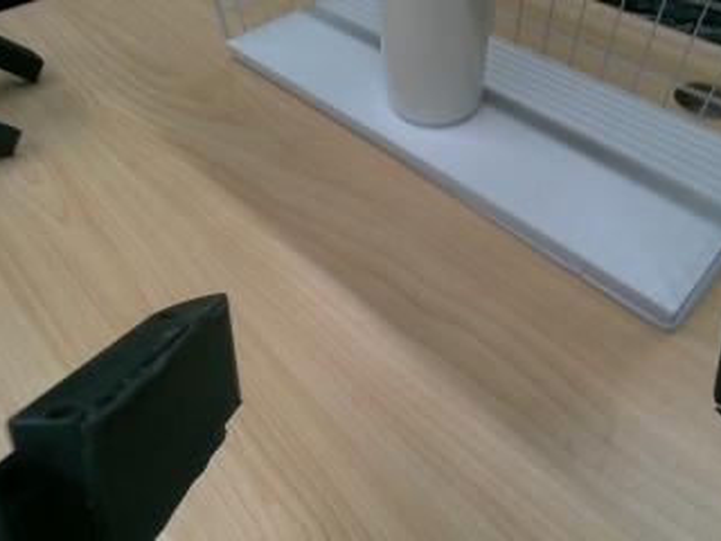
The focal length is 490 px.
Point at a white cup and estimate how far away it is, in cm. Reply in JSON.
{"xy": [433, 34], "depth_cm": 27.0}
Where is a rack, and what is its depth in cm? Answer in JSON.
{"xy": [643, 134], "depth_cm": 31.9}
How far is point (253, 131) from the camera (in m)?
0.348
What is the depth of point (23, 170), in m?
0.326
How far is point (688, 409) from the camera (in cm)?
22.4
